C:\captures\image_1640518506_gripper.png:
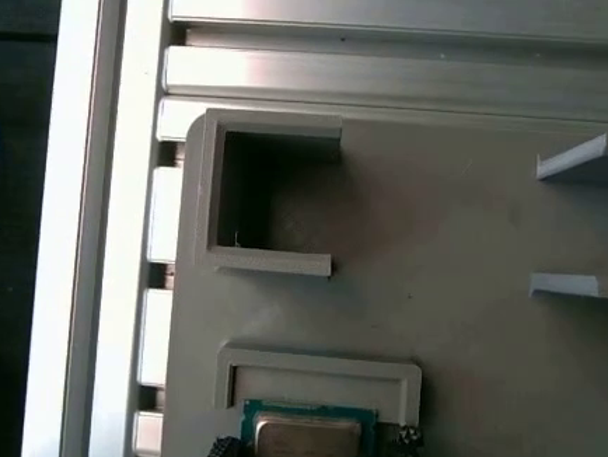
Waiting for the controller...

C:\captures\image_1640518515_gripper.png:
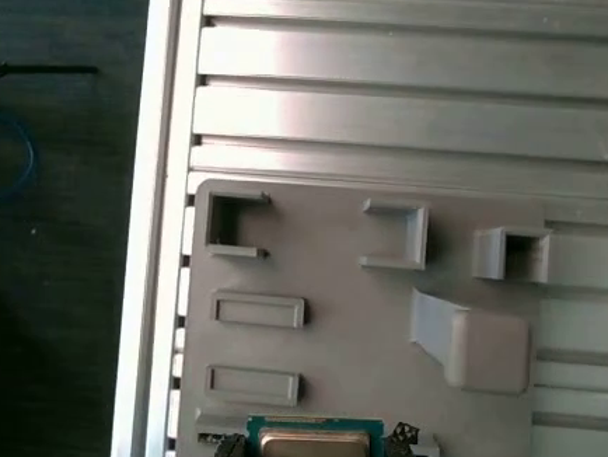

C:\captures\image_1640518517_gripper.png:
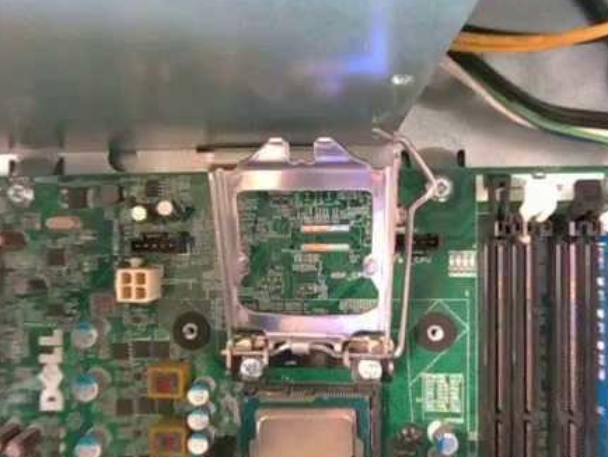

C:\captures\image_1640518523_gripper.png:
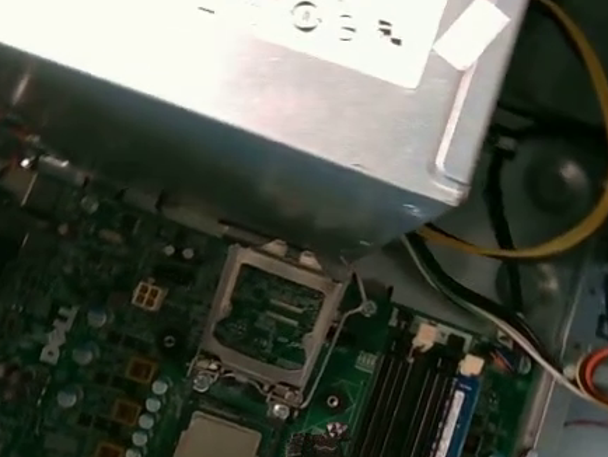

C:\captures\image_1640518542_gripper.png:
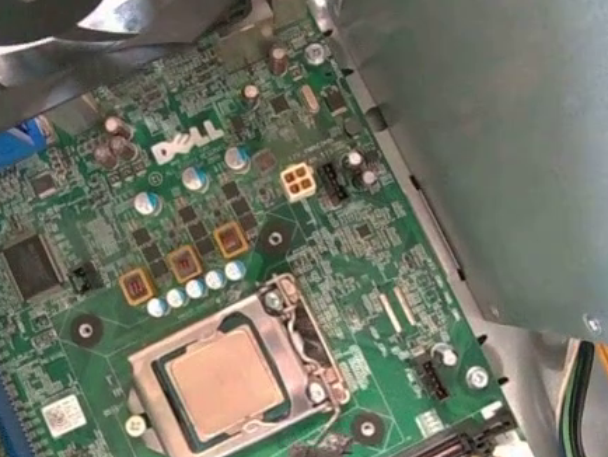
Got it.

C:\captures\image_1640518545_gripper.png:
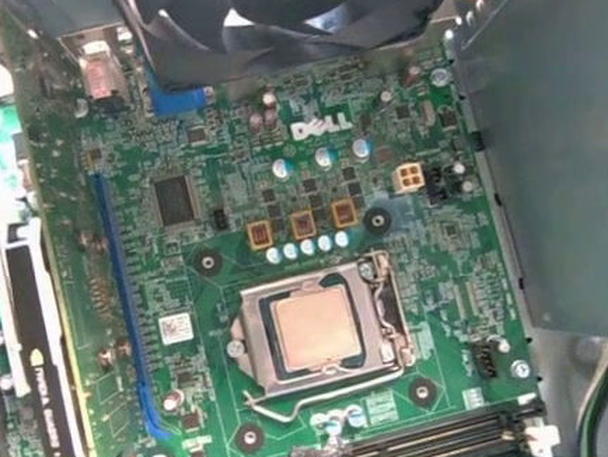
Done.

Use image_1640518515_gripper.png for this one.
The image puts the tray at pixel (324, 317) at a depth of 34.8 centimeters.
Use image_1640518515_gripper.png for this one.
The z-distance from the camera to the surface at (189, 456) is 34.6 centimeters.
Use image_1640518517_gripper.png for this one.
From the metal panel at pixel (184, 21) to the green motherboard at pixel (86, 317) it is 12.8 centimeters.
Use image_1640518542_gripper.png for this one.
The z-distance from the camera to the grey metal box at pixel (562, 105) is 11.2 centimeters.
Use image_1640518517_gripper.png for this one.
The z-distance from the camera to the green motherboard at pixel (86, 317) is 17.4 centimeters.
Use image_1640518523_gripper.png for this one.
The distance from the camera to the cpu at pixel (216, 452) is 22.6 centimeters.
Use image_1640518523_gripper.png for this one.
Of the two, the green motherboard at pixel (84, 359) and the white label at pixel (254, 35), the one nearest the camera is the white label.
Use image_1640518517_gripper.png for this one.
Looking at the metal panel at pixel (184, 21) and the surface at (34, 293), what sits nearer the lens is the metal panel at pixel (184, 21).
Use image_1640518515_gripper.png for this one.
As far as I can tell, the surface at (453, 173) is 35.8 centimeters from the camera.
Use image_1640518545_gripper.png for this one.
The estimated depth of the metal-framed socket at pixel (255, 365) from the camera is 23.0 centimeters.
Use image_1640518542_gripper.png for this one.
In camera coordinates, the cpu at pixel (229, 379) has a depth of 19.1 centimeters.
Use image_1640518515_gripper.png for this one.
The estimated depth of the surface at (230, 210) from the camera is 35.2 centimeters.
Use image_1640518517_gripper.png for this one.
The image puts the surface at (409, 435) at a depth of 16.8 centimeters.
